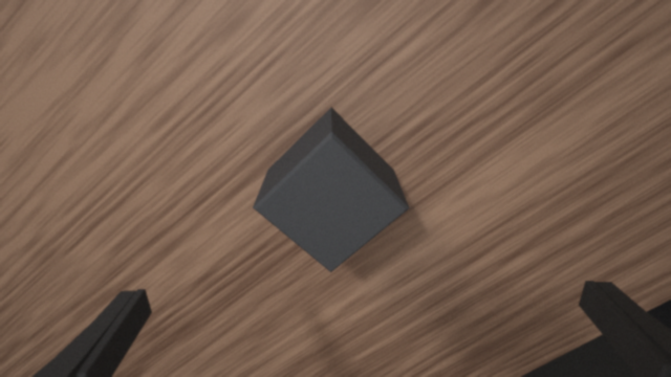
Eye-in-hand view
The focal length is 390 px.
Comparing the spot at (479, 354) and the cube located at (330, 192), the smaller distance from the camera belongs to the cube located at (330, 192).
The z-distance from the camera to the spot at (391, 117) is 0.17 meters.
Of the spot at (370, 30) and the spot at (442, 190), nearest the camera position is the spot at (370, 30).
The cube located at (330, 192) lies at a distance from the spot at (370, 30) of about 0.07 meters.
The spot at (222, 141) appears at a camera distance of 0.18 meters.
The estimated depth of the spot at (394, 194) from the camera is 0.14 meters.
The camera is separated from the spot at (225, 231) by 0.20 meters.
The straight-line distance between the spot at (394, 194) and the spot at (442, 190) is 0.05 meters.
